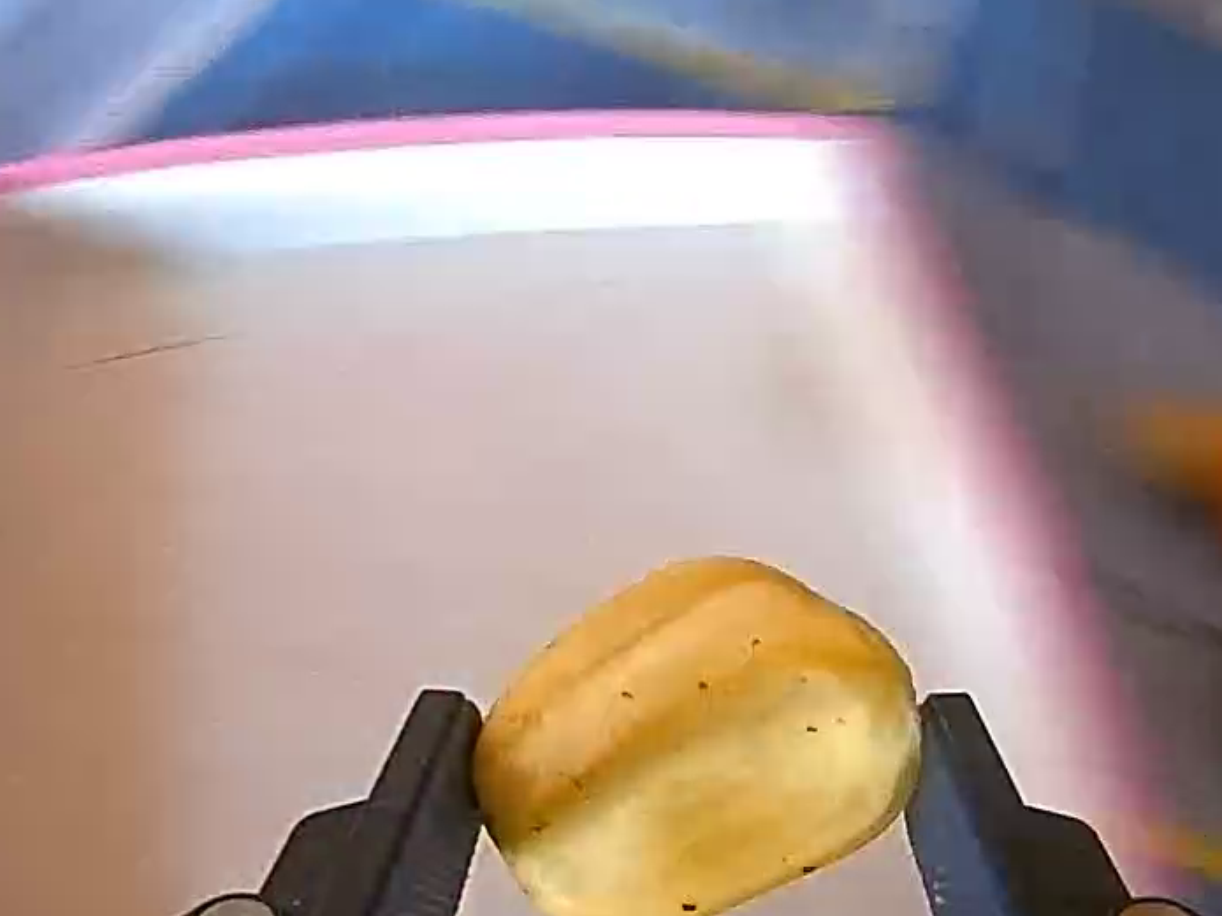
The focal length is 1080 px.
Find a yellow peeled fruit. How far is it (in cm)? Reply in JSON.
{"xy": [712, 734], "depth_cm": 10.0}
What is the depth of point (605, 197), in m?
0.216
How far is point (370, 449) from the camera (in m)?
0.192
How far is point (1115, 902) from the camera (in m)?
0.078
